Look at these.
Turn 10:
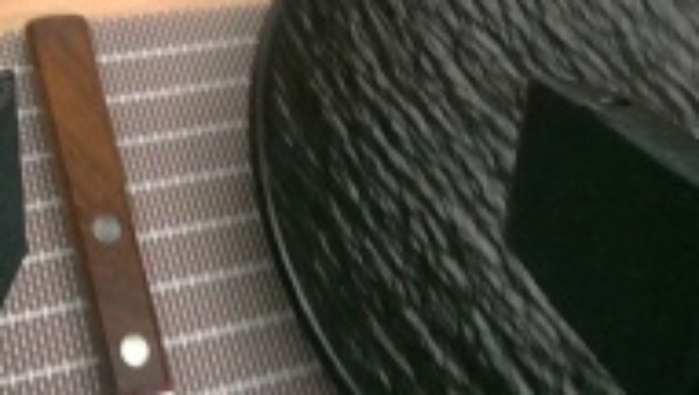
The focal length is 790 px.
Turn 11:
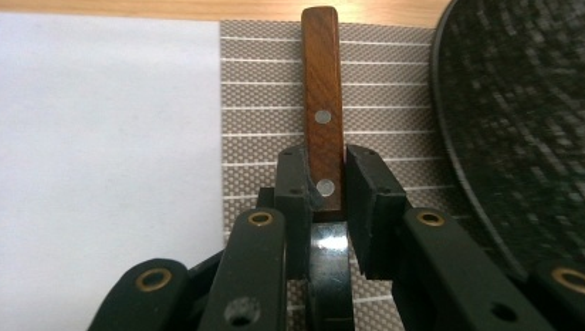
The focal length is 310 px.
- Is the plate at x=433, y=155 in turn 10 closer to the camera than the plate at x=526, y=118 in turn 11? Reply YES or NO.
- NO
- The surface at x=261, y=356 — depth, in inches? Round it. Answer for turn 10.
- 7 in
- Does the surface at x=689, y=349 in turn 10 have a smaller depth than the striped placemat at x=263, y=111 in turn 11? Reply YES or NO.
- YES
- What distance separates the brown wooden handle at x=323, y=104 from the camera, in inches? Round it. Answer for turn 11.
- 4 in
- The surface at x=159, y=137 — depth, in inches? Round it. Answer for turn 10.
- 8 in
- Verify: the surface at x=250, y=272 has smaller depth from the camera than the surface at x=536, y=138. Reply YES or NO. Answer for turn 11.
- YES
